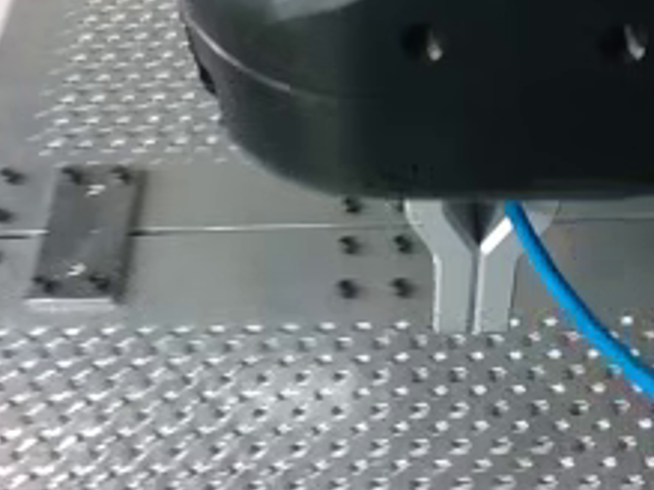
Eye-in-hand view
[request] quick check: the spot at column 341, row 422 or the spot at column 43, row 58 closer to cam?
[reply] the spot at column 341, row 422
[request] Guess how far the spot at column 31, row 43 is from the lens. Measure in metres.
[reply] 0.661 m
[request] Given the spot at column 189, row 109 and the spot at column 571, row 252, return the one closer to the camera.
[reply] the spot at column 571, row 252
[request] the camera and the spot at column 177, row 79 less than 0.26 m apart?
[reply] nope
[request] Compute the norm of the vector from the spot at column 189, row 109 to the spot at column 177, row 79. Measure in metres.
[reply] 0.031 m
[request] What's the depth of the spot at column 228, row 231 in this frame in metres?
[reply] 0.539 m
